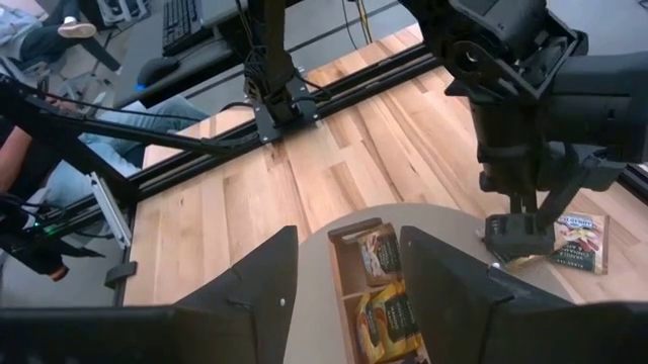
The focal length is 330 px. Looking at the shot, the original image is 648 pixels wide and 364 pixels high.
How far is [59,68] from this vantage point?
3.018 meters

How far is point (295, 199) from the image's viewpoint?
551 millimetres

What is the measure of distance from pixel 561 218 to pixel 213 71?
816 mm

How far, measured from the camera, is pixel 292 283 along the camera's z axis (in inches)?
3.63

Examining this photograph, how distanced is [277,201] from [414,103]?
305 millimetres

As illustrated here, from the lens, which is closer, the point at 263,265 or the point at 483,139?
the point at 263,265

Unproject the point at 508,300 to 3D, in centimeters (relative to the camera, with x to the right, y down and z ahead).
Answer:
(3.5, 2.2, 6.0)

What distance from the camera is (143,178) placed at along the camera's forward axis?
2.273 feet

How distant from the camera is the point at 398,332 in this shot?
326 mm

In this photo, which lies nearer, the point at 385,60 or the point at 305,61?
the point at 385,60

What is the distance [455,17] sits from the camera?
24.2 cm

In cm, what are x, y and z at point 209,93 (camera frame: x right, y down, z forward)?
(-74.3, -59.9, 217.1)

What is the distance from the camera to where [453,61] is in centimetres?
26.0

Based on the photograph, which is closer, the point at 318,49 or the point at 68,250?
the point at 68,250

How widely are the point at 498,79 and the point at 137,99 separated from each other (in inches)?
34.66

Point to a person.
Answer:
(73,183)

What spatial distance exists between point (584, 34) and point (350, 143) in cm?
37.0

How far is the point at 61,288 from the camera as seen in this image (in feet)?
5.645
